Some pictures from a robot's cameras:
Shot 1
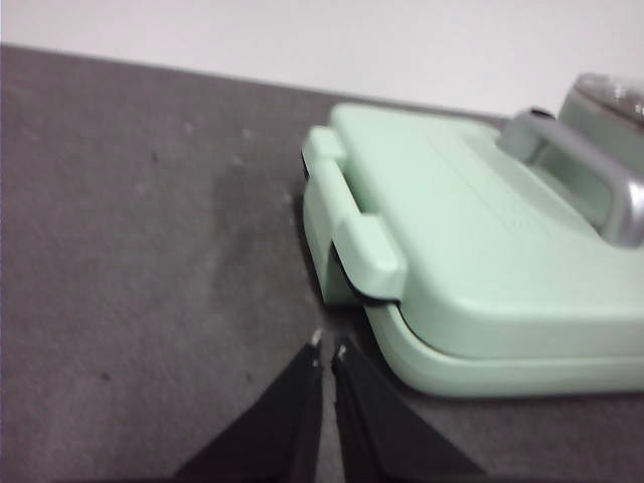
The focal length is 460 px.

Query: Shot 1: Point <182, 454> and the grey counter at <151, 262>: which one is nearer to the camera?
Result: point <182, 454>
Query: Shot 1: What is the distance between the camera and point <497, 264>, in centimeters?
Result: 23.5 cm
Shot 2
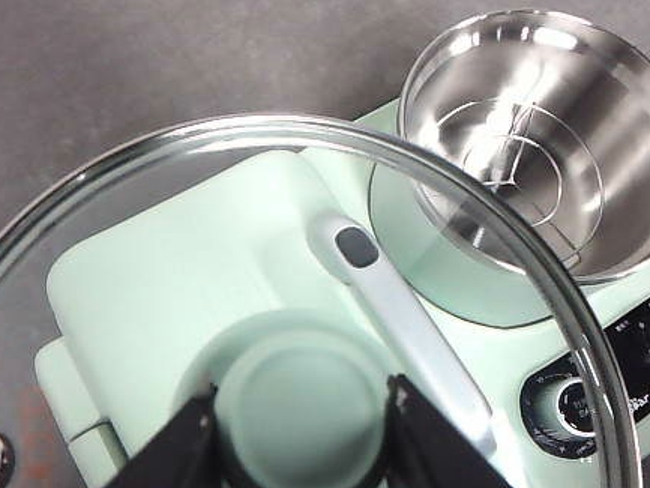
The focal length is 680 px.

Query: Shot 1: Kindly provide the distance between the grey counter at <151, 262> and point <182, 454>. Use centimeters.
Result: 14.1 cm
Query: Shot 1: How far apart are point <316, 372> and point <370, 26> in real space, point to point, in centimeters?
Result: 66.4 cm
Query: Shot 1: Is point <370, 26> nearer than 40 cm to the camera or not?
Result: no
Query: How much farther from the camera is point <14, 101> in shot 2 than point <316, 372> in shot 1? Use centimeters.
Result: 37.9 cm
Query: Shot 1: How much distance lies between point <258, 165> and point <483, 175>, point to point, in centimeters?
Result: 22.9 cm
